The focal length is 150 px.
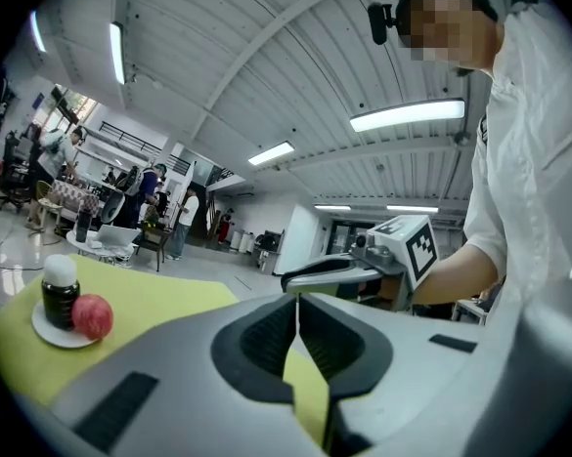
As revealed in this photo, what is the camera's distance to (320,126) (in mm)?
1805

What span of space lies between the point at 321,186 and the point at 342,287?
144.90 inches

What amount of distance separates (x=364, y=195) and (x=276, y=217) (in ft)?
8.117

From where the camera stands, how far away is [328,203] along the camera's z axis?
13.208 ft

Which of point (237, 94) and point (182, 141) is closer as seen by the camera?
point (237, 94)

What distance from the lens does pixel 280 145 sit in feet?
6.504

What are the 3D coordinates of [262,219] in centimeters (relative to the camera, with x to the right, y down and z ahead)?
(-73.1, -28.7, 456.1)

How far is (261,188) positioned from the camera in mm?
4680

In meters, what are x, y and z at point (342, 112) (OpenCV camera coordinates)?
(0.685, -1.444, 1.456)

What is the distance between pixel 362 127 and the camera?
1.240 m

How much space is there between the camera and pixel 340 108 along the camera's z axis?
4.615 feet

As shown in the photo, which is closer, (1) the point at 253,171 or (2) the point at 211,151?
(2) the point at 211,151

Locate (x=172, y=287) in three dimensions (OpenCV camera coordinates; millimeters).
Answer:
(-376, 197, 412)

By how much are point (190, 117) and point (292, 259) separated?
13.360 feet

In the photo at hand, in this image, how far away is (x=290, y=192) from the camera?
13.698 feet

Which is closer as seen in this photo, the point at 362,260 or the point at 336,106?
the point at 362,260

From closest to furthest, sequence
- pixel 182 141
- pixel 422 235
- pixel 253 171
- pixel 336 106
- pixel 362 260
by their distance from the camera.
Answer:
pixel 422 235, pixel 362 260, pixel 336 106, pixel 182 141, pixel 253 171

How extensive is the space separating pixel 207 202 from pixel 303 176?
3.640 meters

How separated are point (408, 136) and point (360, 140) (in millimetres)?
676

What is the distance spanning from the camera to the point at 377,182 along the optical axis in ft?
8.575

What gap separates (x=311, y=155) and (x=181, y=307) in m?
2.824

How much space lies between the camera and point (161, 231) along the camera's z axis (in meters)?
1.897

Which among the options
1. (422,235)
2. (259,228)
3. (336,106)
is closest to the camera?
(422,235)
